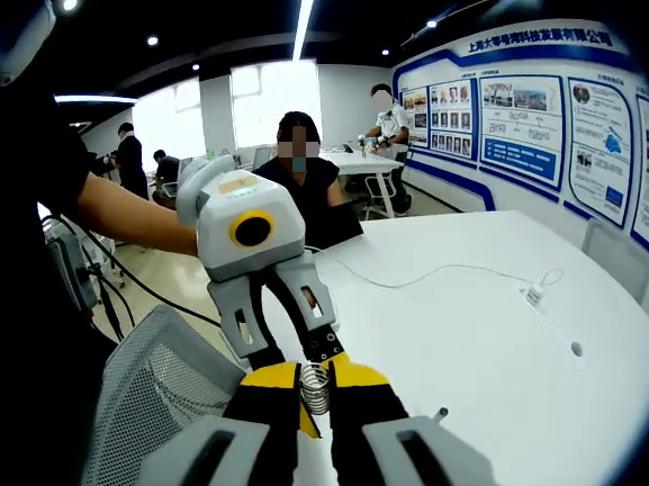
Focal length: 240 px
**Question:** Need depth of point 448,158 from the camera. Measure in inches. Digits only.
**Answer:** 115.2

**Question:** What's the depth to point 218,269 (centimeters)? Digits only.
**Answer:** 14.9

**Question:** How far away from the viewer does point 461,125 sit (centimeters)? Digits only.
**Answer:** 243.9

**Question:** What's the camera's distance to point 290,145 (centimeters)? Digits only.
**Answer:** 89.0

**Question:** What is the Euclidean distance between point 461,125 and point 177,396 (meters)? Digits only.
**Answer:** 3.443

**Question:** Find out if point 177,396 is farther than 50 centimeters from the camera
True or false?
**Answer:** False.

